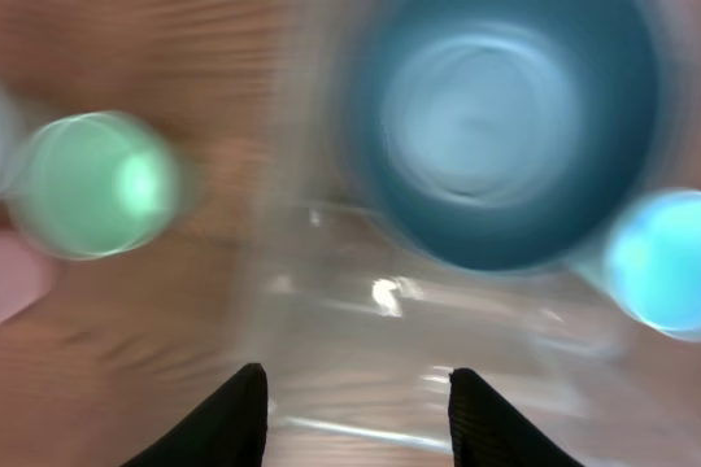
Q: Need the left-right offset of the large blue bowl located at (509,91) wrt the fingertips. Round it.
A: 10cm right, more or less.
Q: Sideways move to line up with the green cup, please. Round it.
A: For the green cup: 17cm left.
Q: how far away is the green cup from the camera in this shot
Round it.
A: 27cm from the camera.
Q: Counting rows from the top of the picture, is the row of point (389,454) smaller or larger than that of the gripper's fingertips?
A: The row number is larger for point (389,454).
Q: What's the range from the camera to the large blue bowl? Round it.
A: Depth: 28cm.
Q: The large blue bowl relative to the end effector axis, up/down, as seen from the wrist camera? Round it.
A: Go 3cm up.
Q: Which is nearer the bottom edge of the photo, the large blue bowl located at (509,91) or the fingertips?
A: The fingertips are nearer the bottom of the photo than the large blue bowl located at (509,91).
